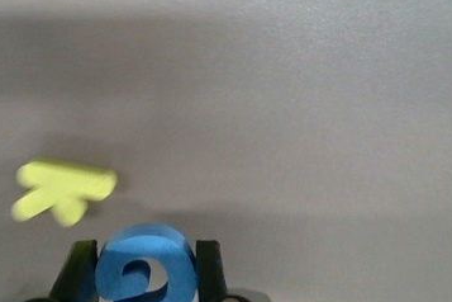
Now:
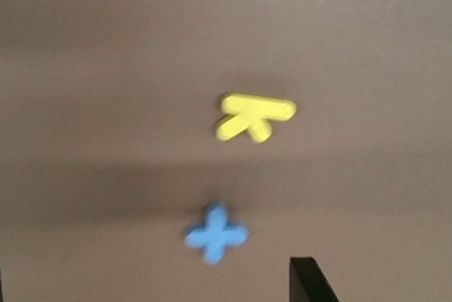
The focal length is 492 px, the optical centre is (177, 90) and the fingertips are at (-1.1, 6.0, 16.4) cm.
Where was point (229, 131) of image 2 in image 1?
[28, 209]
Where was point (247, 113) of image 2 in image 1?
[51, 188]
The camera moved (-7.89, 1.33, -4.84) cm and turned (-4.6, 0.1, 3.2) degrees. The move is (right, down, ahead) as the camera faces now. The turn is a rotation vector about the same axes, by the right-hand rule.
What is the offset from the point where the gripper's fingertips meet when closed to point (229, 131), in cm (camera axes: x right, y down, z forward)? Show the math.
Match in image 1: (28, 209)
Lens distortion: small
Corrected for the turn = (28, 209) rotated by (4.6, -0.1, -3.2) degrees = (35, 176)
Shift in x = 35 - 229 = -194 px
Pixels from centre = 35 - 177 = -142 px
Depth = (focal length * move right - pixels from centre * move ahead) / shift = (492 * (-7.89) - (-142) * (-4.84)) / (-194) = (-3881.88 - 687.28) / (-194) = -4569.16 / (-194) = 23.6 cm
Right of the camera = (x - centre x) * depth / focal length = (229 - 177) * 23.6 / 492 = 2.5 cm
Down from the camera = (y - centre y) * depth / focal length = (131 - 90) * 23.6 / 492 = 2.0 cm
Offset = (right, down, depth) - fingertips = (2.5, 2.0, 23.6) - (-1.1, 6.0, 16.4) = (3.6, -4.0, 7.2) cm
Between the fingers? no
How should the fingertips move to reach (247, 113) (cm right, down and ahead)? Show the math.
Match in image 1: (51, 188)
Lens distortion: small
Corrected for the turn = (51, 188) rotated by (4.6, -0.1, -3.2) degrees = (56, 154)
Shift in x = 56 - 247 = -191 px
Pixels from centre = 56 - 177 = -121 px
Depth = (focal length * move right - pixels from centre * move ahead) / shift = (492 * (-7.89) - (-121) * (-4.84)) / (-191) = (-3881.88 - 585.64) / (-191) = -4467.52 / (-191) = 23.4 cm
Right of the camera = (x - centre x) * depth / focal length = (247 - 177) * 23.4 / 492 = 3.3 cm
Down from the camera = (y - centre y) * depth / focal length = (113 - 90) * 23.4 / 492 = 1.1 cm
Offset = (right, down, depth) - fingertips = (3.3, 1.1, 23.4) - (-1.1, 6.0, 16.4) = (4.4, -4.9, 7.0) cm
Between the fingers? no
